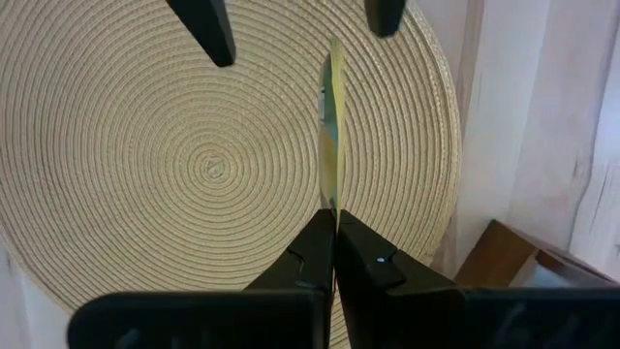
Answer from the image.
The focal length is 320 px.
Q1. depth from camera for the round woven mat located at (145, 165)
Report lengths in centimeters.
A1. 23.9cm

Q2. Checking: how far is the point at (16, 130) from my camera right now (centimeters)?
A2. 23.5cm

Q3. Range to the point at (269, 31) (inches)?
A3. 8.5in

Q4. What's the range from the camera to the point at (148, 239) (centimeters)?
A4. 25.2cm

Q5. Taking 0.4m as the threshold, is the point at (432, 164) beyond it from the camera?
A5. nope

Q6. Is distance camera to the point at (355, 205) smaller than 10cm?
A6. nope

